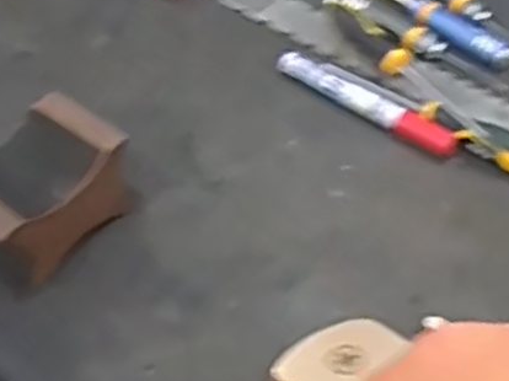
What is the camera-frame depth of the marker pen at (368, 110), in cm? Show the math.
Edges: (280, 55), (457, 150)
Physical size across the view ≈ 13.3 cm
Size in the image = √((457 − 280)² + (150 − 55)²) = 201 px
Focal length ≈ 820 px
Distance from the camera = focal length × physical size ÷ size in the image = 820 × 13.3 ÷ 201 = 54.3 cm
